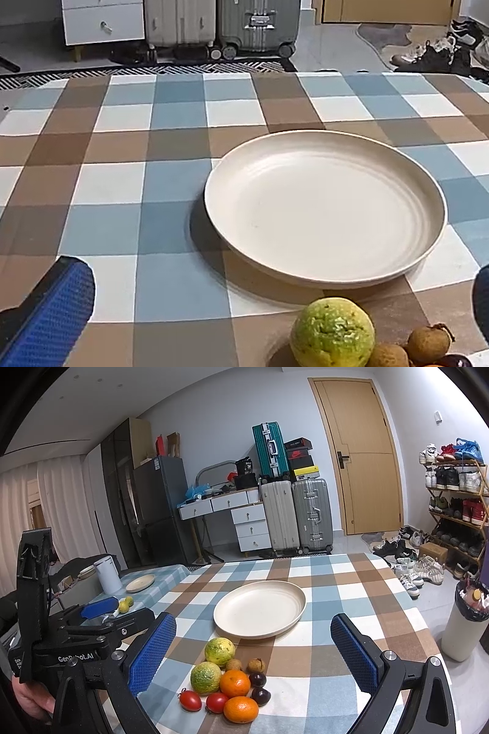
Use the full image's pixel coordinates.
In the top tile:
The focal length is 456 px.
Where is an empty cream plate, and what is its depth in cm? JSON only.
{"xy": [324, 203], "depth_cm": 48.1}
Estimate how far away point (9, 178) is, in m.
0.482
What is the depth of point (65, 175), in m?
0.502
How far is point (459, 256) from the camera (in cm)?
42.5
